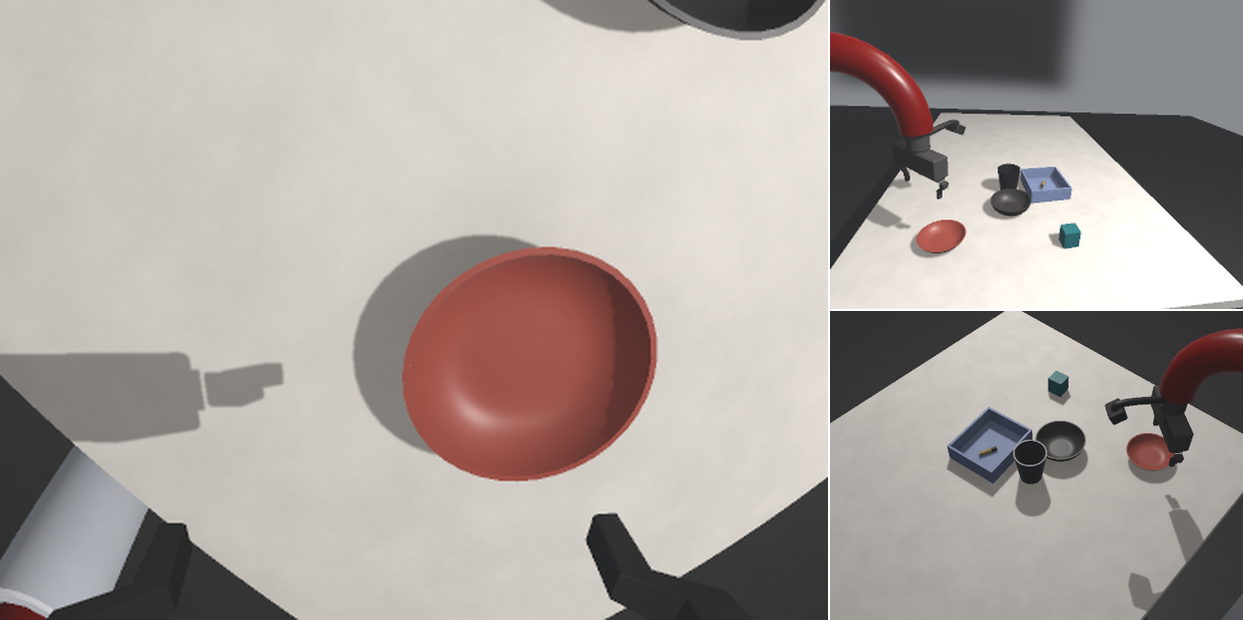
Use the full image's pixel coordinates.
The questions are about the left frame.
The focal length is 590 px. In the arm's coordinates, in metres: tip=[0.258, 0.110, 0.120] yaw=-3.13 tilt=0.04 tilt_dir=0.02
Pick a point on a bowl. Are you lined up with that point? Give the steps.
Bowl: at (528, 365)
Spot straight below the gripper: (387, 334)
Offset right in the image ≈ 0.064 m
Offset up in the image ≈ -0.013 m
Image right, in the arm's axes = (cos(yaw), sin(yaw)) = (cos(-3.13), sin(-3.13)) = (-1.000, -0.012)
Image up, in the arm's axes = (-sin(yaw), cos(yaw)) = (0.012, -1.000)
Move = offset right × image right + offset up × image up = 0.064 × (-1.000, -0.012) + (-0.013) × (0.012, -1.000) = (-0.064, 0.012) m
Target = tip + move = (0.258, 0.110) + (-0.064, 0.012) = (0.194, 0.122) m
Length of the move = √((-0.064)² + 0.012²) = 0.065 m
Lined up (within 0.02 m)? 0.065 ≥ 0.02, so no
